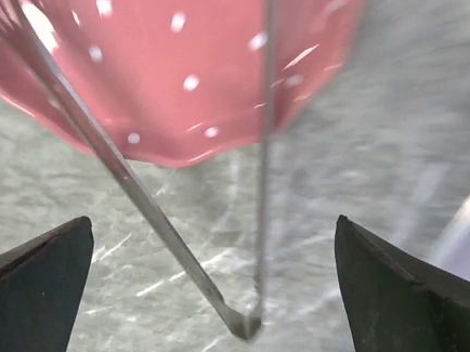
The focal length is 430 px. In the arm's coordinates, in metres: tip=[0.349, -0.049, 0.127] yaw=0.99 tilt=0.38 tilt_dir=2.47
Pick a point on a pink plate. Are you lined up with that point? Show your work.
Pink plate: at (146, 7)
Where the gripper would land: (211, 125)
Gap right in the picture ≈ -0.030 m
Gap up in the picture ≈ 0.060 m
Picture right, in the arm's axes = (cos(yaw), sin(yaw)) = (cos(0.99), sin(0.99)) = (0.549, 0.836)
Picture up, in the arm's axes = (-sin(yaw), cos(yaw)) = (-0.836, 0.549)
Move = gap right * picture right + gap up * picture up = -0.030 * (0.549, 0.836) + 0.060 * (-0.836, 0.549) = (-0.067, 0.008) m
Target = tip + move = (0.349, -0.049) + (-0.067, 0.008) = (0.282, -0.041) m
Length of the move = sqrt((-0.067)^2 + 0.008^2) = 0.067 m
Lined up (within 0.02 m)? 0.067 >= 0.02, so no
